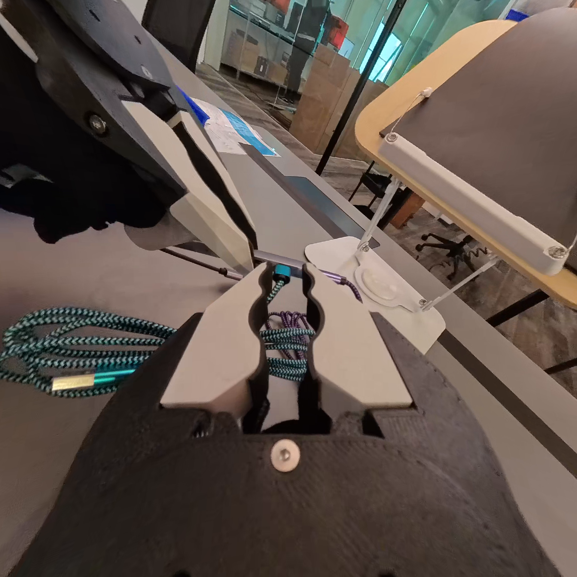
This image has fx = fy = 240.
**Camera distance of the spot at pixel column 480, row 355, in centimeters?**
The depth is 38.2 cm.

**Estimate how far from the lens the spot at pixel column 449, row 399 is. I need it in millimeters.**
I'd say 64 mm.

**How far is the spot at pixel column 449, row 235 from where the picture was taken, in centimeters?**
It's roughly 325.5 cm from the lens.

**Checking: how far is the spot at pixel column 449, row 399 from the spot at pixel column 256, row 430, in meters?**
About 0.162 m.

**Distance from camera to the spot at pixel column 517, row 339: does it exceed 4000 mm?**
no

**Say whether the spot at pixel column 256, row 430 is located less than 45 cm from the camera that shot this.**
yes

